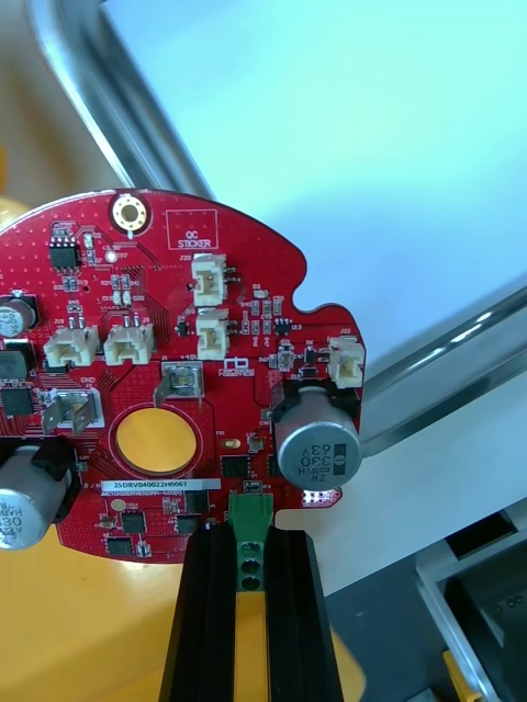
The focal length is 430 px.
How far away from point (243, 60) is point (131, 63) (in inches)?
1.87

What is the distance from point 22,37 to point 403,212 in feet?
0.60

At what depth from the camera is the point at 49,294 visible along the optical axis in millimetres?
95

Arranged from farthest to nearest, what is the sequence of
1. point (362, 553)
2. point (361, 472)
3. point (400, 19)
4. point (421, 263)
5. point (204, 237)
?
1. point (362, 553)
2. point (361, 472)
3. point (421, 263)
4. point (400, 19)
5. point (204, 237)

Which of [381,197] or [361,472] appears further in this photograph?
[361,472]

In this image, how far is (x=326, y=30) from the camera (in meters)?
0.18

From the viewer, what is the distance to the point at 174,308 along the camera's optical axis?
97 millimetres

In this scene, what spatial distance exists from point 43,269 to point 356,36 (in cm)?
17.6

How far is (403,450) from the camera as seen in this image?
263 mm

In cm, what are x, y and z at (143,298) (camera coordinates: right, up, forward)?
(-2.4, 0.9, 9.6)

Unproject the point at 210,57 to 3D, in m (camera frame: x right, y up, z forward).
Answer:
(-0.018, 0.121, 0.183)

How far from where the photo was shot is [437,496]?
0.913 ft

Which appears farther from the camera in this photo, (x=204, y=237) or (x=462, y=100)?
(x=462, y=100)

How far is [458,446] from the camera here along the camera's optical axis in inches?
10.53

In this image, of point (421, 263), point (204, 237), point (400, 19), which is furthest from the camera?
point (421, 263)

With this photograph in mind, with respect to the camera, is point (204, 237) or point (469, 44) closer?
point (204, 237)

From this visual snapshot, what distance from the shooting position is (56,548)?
0.831 feet

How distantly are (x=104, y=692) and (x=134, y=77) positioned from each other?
0.38 metres

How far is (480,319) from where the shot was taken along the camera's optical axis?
0.774 feet

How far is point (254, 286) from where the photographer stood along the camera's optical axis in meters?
0.10

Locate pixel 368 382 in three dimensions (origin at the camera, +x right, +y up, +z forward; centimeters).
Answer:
(6.4, -2.3, 24.1)

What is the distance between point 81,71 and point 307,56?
0.10 meters

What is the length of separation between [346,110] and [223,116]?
0.185ft
